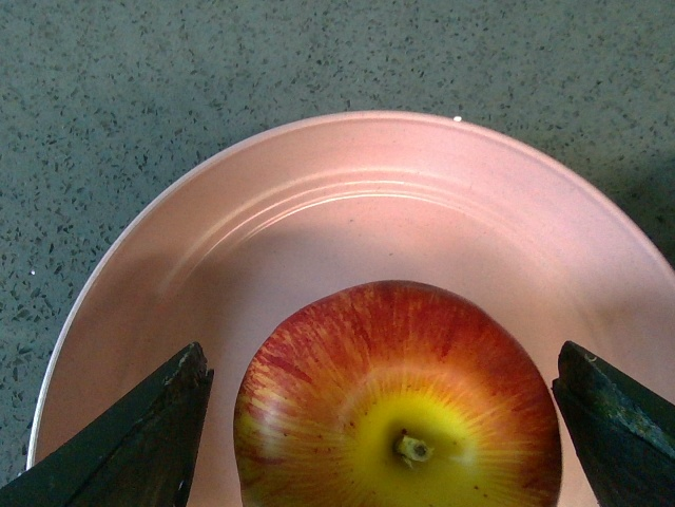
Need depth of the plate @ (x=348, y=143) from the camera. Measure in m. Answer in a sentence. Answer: That's 0.152 meters.
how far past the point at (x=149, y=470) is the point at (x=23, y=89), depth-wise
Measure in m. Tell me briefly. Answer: Around 0.108 meters deeper.
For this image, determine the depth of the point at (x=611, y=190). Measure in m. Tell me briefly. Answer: Depth: 0.178 meters.
